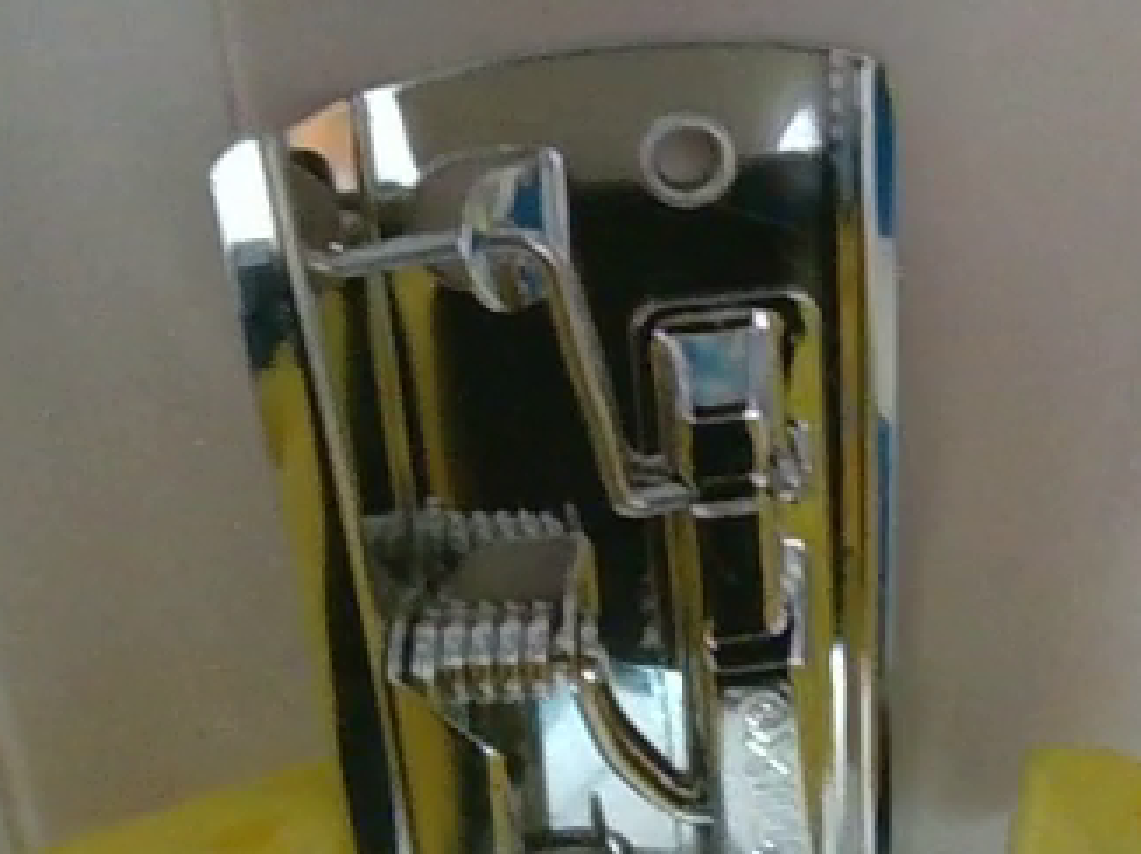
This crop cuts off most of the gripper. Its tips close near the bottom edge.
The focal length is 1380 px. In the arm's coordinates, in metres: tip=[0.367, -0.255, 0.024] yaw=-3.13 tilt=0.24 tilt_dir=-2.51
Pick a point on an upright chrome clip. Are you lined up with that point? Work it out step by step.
Upright chrome clip: pixel (617, 523)
Spot straight below the gripper: (707, 818)
Error right in the image ≈ -0.007 m
Error up in the image ≈ 0.025 m
Image right, in the arm's axes = (cos(yaw), sin(yaw)) = (cos(-3.13), sin(-3.13)) = (-1.000, -0.012)
Image up, in the arm's axes = (-sin(yaw), cos(yaw)) = (0.012, -1.000)
Move = error right * image right + error up * image up = -0.007 * (-1.000, -0.012) + 0.025 * (0.012, -1.000) = (0.007, -0.025) m
Target = tip + move = (0.367, -0.255) + (0.007, -0.025) = (0.374, -0.280) m
Distance to move = sqrt(0.007^2 + (-0.025)^2) = 0.026 m
Lined up (within 0.02 m)? 0.026 >= 0.02, so no
